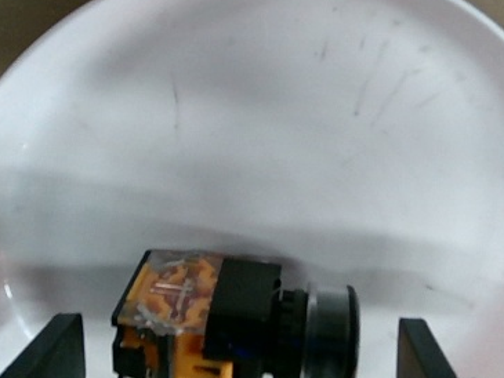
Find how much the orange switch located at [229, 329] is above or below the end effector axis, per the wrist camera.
1.0cm up

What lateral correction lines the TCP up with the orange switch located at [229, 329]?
0.3cm left

